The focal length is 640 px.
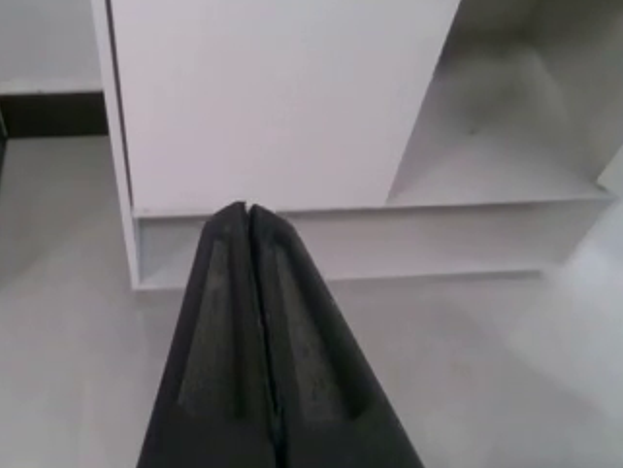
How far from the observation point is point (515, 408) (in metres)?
0.548

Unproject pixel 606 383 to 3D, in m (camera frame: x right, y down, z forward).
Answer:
(0.241, 0.125, 0.578)

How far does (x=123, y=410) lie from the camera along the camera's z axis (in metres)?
0.483

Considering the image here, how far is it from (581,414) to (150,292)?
36.9cm

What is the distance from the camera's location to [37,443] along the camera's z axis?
1.489ft

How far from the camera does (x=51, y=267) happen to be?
1.802ft

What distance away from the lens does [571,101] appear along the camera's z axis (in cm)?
57.8

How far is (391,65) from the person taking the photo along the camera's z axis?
0.402m

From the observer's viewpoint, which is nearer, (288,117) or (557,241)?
(288,117)

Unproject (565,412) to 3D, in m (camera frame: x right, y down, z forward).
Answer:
(0.202, 0.145, 0.554)

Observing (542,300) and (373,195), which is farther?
(542,300)

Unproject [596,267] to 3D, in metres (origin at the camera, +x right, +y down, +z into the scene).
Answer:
(0.262, 0.032, 0.652)

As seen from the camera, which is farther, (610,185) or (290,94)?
(610,185)

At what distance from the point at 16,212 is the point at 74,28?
0.183 metres

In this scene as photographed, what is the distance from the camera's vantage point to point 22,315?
0.513 m

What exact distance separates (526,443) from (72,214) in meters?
0.440

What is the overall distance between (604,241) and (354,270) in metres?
0.260

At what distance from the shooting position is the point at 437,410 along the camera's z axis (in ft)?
1.753

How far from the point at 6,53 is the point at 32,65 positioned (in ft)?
0.085

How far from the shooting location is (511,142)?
0.560 m

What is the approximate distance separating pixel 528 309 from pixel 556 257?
53 millimetres
